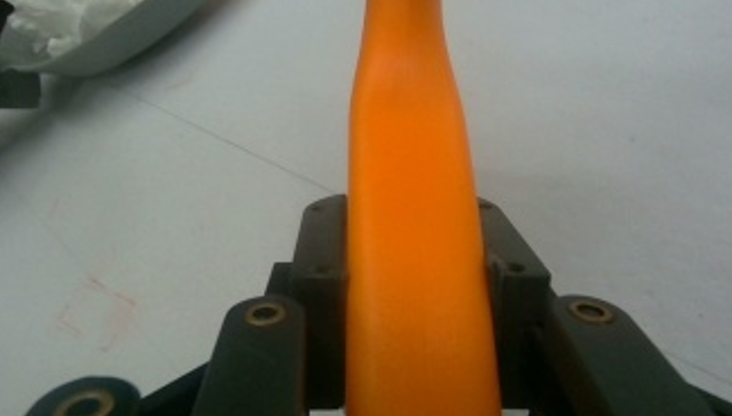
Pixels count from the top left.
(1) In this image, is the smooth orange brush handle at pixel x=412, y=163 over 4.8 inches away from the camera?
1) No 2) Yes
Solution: 1
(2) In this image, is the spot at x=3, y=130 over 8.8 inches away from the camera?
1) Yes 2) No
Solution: 1
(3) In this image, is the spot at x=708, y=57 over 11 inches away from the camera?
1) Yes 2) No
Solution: 2
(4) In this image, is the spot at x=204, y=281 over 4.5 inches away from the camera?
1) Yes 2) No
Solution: 1
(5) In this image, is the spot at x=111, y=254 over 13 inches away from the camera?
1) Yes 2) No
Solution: 2
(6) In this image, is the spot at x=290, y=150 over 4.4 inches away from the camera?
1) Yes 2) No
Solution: 1
